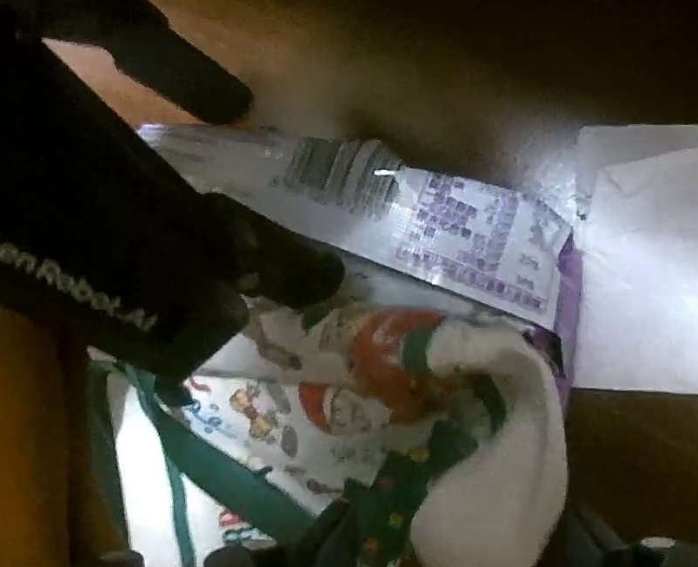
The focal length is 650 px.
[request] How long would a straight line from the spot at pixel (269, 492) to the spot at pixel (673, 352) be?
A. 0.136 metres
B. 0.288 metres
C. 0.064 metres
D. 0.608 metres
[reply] A
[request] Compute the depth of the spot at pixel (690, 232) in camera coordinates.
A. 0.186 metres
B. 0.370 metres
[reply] A
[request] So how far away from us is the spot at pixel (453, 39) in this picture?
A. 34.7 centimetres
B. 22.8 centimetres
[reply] B
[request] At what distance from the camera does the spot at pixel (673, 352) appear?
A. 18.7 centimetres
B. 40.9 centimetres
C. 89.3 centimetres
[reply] A
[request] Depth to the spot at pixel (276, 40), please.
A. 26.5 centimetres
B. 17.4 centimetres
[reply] A
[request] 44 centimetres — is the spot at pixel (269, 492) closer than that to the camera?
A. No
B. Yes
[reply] B
